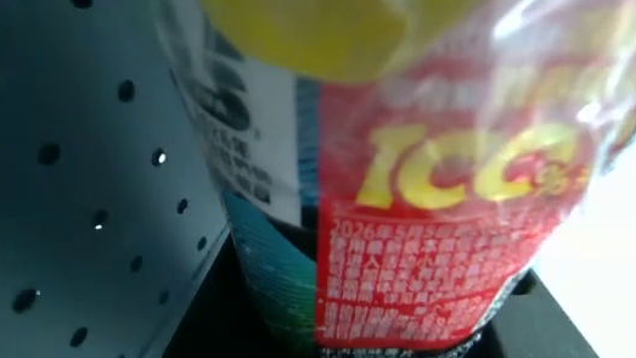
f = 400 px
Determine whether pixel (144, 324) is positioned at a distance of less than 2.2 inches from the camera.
no
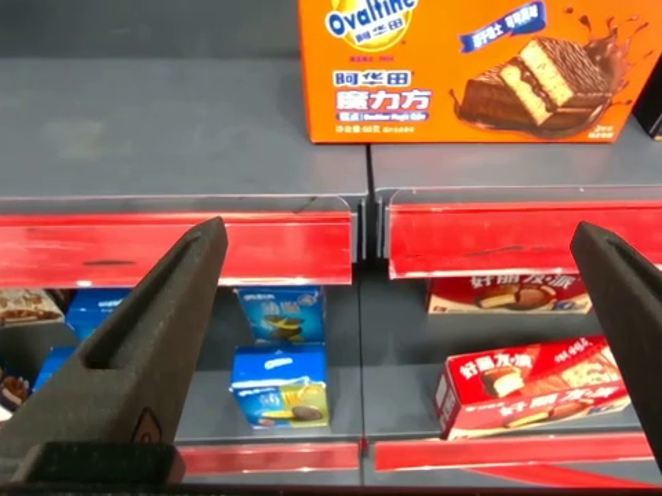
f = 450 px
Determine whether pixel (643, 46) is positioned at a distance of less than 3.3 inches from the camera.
no
